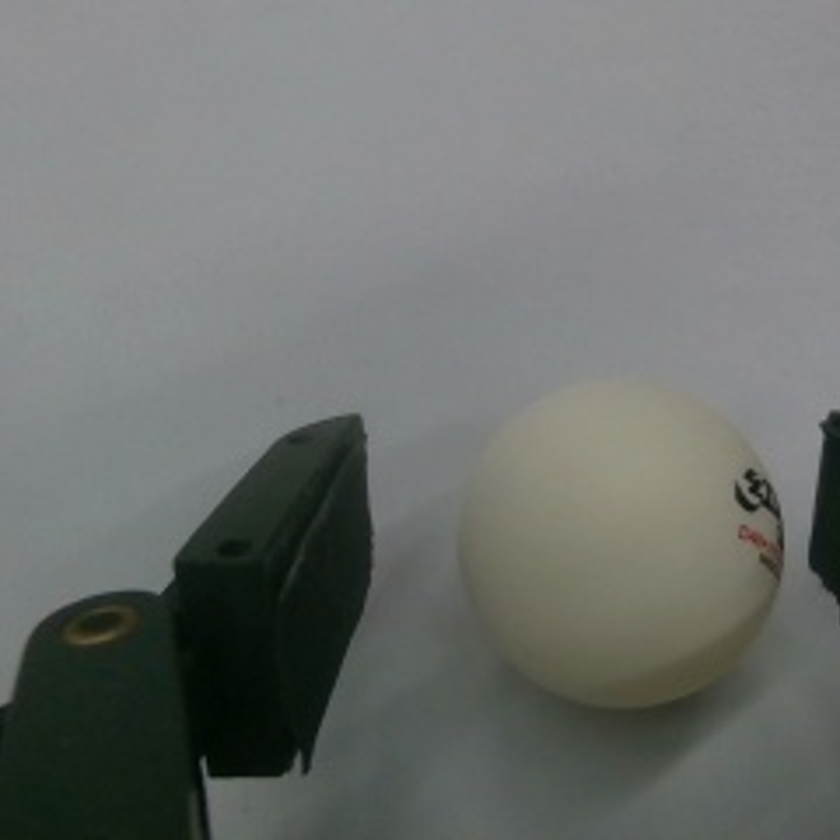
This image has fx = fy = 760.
To fit around the ball, the fingers should spread four centimetres.
Along the camera's viewing axis, the ball is eight centimetres out.
